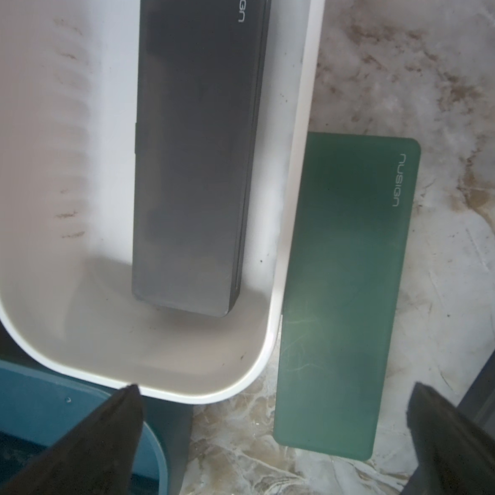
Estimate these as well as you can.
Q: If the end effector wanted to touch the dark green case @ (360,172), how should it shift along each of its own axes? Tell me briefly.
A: You'd move 0.045 m right, 0.048 m up and 0.097 m forward.
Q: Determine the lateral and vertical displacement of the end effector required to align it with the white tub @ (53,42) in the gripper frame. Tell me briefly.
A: Move 0.133 m left and 0.110 m up.
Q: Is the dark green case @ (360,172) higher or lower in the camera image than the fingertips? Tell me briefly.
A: In the camera image, the dark green case @ (360,172) appears higher than the fingertips.
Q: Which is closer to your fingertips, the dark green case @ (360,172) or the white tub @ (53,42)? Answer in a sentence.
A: Of the dark green case @ (360,172) and the white tub @ (53,42), the manipulator's fingertips sit nearer to the dark green case.
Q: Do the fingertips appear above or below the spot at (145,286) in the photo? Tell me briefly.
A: The fingertips appear below the spot at (145,286) in the photo.
